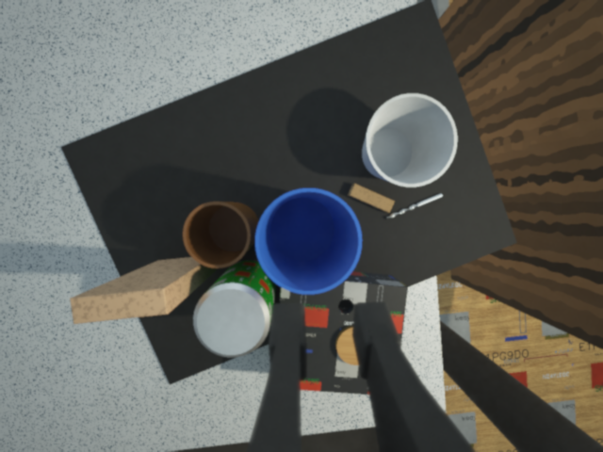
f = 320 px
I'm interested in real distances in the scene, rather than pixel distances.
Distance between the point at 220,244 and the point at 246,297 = 5.0 inches
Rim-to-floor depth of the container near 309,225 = 5.1 inches
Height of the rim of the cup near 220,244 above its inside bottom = 3.4 inches
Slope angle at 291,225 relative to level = 0 deg
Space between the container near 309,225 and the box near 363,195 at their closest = 1.1 inches
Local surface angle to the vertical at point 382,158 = 90 deg
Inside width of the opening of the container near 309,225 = 3.2 inches
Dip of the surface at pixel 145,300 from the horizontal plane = 0 deg
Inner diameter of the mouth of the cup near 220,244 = 2.2 inches
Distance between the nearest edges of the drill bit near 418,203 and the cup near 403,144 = 1.5 inches
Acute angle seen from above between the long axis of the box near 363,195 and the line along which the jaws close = 24 deg
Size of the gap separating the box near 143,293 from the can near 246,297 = 0.4 inches
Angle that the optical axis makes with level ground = 86 deg
